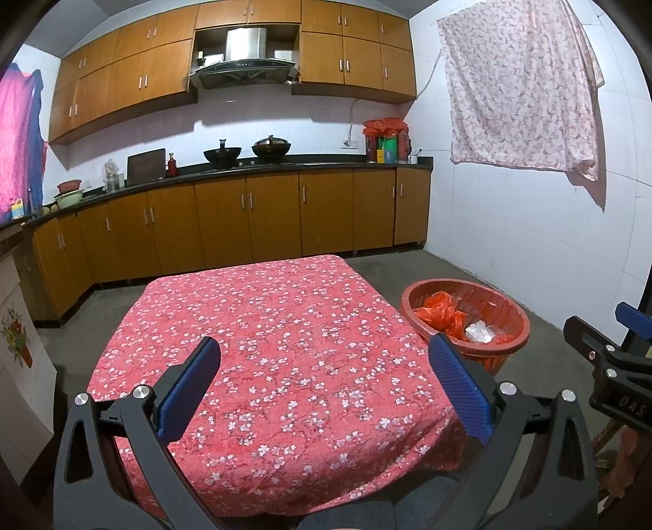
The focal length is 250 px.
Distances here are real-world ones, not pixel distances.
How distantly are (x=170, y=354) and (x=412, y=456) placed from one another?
1.201 feet

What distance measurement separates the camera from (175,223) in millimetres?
1559

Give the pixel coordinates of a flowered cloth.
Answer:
[518, 86]

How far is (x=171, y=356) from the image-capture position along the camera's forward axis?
0.318 metres

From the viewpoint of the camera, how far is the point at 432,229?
208.8 cm

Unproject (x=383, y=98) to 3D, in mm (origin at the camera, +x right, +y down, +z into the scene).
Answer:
(566, -1628, 2024)

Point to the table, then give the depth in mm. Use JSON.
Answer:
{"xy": [285, 326], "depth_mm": 406}

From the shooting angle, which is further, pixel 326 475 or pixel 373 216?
pixel 373 216

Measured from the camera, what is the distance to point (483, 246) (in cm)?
154.4

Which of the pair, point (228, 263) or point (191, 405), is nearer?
point (191, 405)

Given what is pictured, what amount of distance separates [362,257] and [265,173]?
103.8 cm

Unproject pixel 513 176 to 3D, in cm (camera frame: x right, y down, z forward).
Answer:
(117.9, -54.9, 117.6)

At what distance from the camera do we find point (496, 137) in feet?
3.991

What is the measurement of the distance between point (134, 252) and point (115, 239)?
0.209 meters

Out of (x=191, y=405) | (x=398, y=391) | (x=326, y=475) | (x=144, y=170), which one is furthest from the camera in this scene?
(x=144, y=170)

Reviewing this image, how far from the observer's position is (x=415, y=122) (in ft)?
6.606

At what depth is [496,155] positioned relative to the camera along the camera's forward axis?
1259 mm

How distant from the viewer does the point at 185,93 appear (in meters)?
1.402

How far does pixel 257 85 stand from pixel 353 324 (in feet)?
7.630
